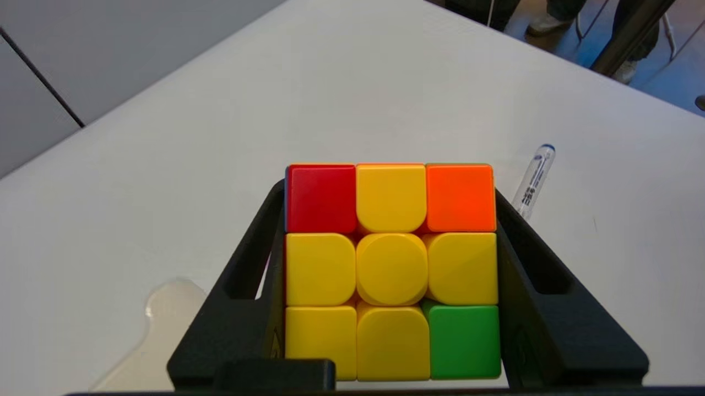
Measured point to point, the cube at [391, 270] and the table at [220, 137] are 27.6 centimeters apart.
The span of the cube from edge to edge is 1.9 centimeters.
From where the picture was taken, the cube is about 9.6 centimeters away.
